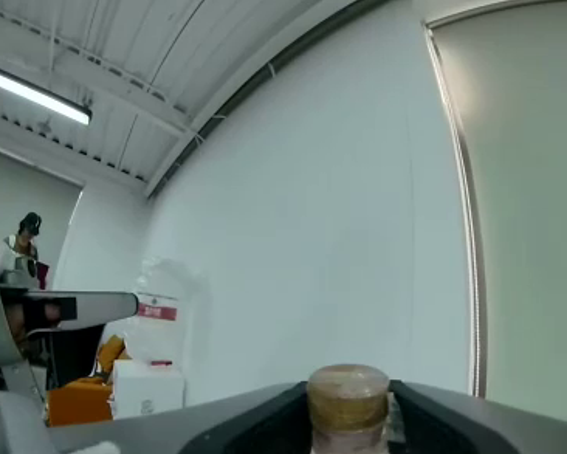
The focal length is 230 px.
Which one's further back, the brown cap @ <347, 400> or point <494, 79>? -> Farther: point <494, 79>
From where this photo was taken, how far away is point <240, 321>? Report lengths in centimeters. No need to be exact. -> Roughly 76 cm from the viewpoint.
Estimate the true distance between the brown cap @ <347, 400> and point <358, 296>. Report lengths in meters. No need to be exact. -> It's about 0.41 m.
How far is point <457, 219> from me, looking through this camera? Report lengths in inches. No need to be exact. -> It's 14 in away.
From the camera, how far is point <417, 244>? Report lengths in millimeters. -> Close to 402 mm.
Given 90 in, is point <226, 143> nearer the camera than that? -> yes
